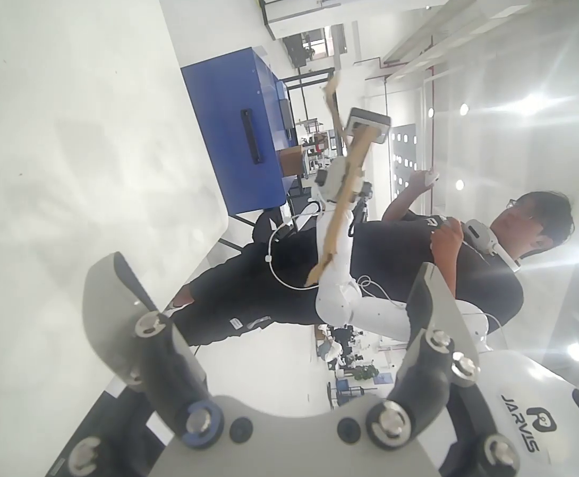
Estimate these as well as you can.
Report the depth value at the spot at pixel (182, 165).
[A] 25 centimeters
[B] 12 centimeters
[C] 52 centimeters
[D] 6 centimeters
C
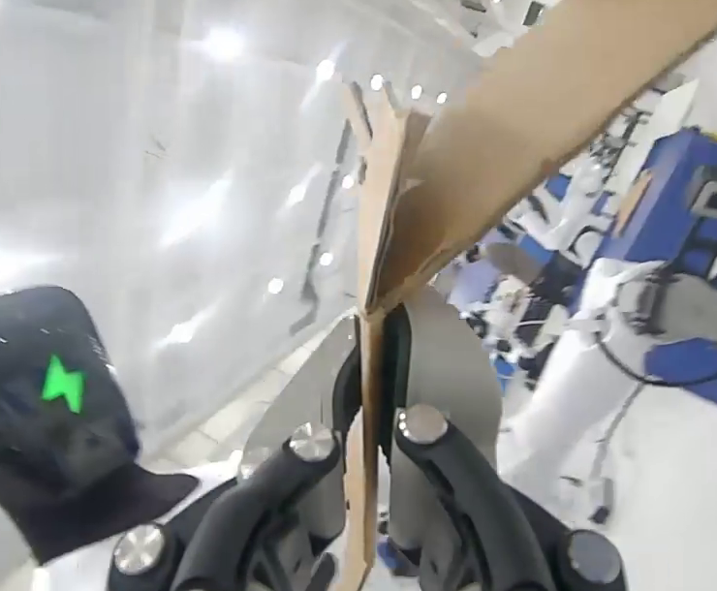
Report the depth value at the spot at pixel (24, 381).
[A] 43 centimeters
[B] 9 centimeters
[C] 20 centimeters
A
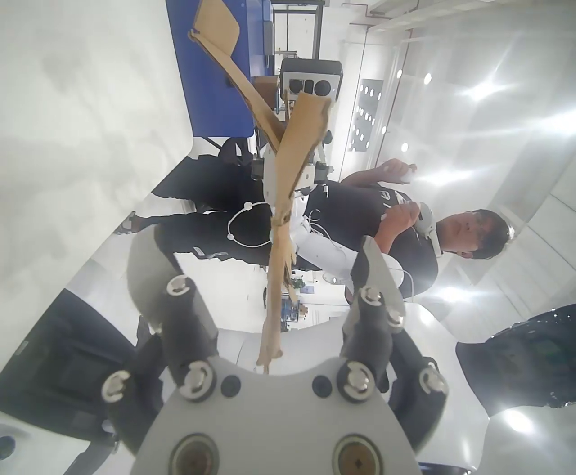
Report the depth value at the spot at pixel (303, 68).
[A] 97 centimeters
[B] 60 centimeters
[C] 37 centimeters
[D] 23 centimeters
D
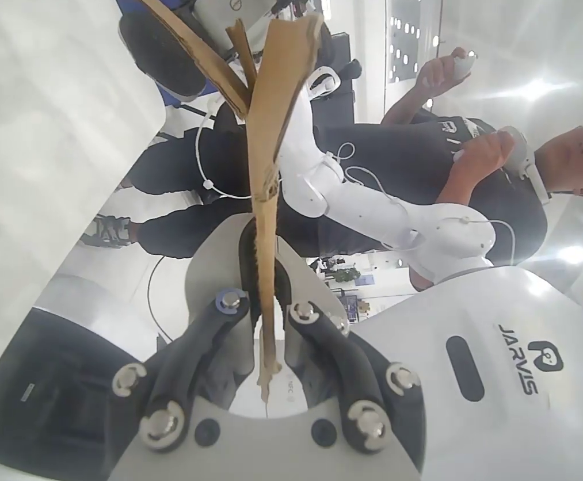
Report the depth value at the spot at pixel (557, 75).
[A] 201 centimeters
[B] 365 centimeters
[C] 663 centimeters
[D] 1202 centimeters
B
